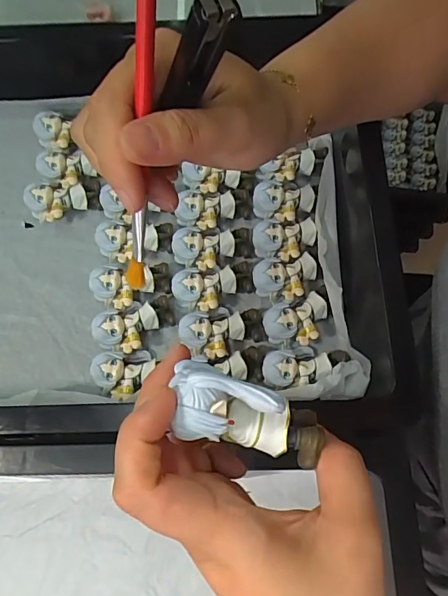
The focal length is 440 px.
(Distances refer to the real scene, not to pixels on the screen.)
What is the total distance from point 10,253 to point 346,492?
0.337 m

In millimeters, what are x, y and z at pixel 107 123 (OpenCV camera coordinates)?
(-42, -63, 160)

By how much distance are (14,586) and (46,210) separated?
0.281m

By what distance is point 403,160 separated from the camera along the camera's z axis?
3.204 feet

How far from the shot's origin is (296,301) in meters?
0.354

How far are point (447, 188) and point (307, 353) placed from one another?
0.731 meters

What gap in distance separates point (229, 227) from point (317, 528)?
0.278m

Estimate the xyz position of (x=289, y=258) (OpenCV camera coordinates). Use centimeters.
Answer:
(5.3, -3.2, 36.1)

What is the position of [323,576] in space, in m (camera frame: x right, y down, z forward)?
(0.033, 0.091, 0.145)

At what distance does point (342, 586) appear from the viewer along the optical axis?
5.69 inches

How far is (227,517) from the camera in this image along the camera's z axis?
0.147 meters

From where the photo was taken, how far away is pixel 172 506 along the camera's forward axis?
0.469 ft

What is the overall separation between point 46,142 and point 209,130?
0.290 m

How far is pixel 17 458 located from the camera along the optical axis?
0.251 metres

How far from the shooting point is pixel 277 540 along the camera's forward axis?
14.9 centimetres

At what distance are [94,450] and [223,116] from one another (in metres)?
0.193

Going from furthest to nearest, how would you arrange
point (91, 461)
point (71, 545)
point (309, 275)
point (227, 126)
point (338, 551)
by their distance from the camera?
1. point (309, 275)
2. point (71, 545)
3. point (91, 461)
4. point (227, 126)
5. point (338, 551)

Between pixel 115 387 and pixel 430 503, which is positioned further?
pixel 430 503

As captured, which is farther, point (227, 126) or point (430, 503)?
point (430, 503)

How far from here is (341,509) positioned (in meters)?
0.155

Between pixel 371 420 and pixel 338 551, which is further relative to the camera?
pixel 371 420

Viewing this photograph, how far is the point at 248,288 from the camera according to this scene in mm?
360

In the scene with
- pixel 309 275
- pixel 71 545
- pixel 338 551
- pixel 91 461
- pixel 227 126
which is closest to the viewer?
pixel 338 551
